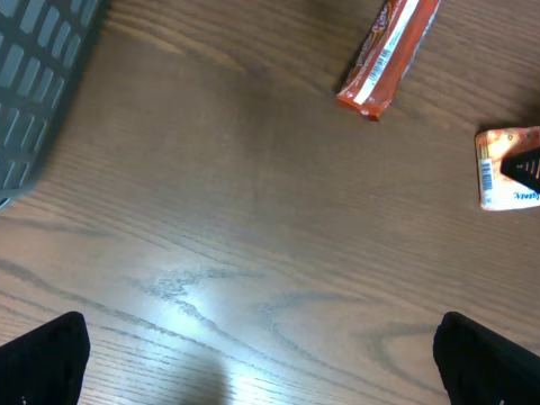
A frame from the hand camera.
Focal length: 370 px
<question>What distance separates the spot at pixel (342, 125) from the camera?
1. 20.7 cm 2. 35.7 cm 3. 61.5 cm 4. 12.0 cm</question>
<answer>2. 35.7 cm</answer>
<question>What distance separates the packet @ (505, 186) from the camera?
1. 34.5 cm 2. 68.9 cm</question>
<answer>1. 34.5 cm</answer>
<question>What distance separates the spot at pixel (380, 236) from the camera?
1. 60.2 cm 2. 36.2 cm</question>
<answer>2. 36.2 cm</answer>
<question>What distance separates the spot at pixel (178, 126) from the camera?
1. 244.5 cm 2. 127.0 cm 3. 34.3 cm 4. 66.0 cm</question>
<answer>3. 34.3 cm</answer>
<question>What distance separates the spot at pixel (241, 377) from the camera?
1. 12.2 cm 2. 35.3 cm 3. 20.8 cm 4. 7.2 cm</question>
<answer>2. 35.3 cm</answer>
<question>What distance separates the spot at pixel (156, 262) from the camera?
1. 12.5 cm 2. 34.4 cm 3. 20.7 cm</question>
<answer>2. 34.4 cm</answer>
